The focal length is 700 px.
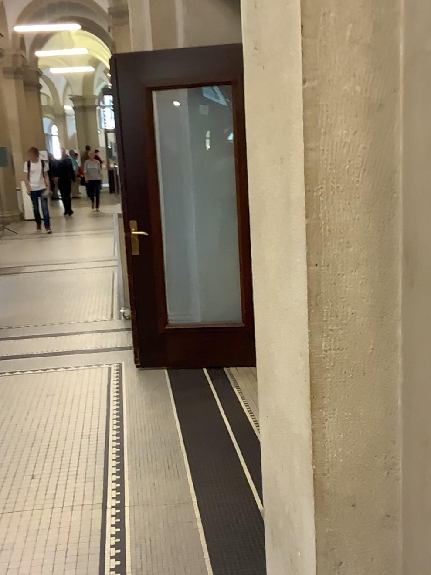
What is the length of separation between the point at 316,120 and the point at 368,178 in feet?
0.46

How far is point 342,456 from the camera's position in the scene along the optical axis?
134 cm

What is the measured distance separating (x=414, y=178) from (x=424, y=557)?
0.68 m

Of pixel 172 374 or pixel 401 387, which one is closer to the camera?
pixel 401 387

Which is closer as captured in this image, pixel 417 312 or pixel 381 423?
pixel 417 312

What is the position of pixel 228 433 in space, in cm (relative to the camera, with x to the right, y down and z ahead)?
(7, 79, 376)

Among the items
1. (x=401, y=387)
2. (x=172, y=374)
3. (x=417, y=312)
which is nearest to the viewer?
(x=417, y=312)

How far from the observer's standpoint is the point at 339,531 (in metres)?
1.36

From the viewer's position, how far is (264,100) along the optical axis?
149cm

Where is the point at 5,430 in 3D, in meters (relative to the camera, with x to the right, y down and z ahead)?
(-1.21, 0.83, 3.97)

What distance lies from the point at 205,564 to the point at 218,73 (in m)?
3.11

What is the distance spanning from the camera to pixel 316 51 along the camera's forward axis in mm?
1189

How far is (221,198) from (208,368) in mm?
1199

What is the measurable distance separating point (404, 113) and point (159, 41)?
400cm

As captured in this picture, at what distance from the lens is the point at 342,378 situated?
131 centimetres

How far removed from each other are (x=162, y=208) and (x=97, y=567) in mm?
2832

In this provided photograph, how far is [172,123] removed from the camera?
4.92 meters

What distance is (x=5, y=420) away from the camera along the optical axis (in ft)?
13.5

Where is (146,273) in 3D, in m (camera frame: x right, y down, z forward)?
(-0.48, -0.10, 4.88)

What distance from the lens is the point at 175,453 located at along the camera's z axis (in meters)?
3.57

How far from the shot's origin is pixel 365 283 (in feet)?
4.21

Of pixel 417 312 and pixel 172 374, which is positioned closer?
pixel 417 312

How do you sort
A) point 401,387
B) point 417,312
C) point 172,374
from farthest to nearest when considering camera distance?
point 172,374, point 401,387, point 417,312
